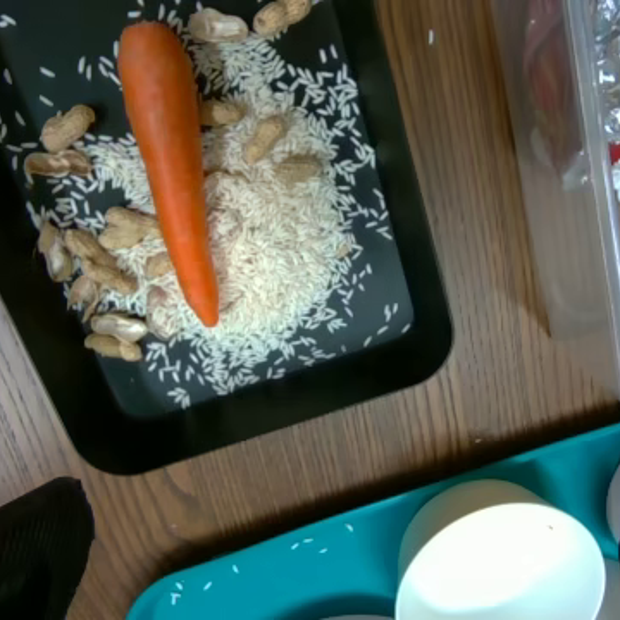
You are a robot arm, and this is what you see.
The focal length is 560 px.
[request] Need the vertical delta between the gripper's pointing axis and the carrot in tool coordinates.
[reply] 6.2 centimetres up
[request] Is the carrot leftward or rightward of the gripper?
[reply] left
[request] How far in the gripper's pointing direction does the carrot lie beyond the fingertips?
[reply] 17.7 centimetres
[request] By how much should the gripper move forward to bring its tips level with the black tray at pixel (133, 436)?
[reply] 15.9 centimetres
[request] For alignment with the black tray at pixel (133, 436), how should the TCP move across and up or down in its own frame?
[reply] 11.6 centimetres left, 11.2 centimetres down
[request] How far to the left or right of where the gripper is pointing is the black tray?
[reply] 11.6 centimetres left
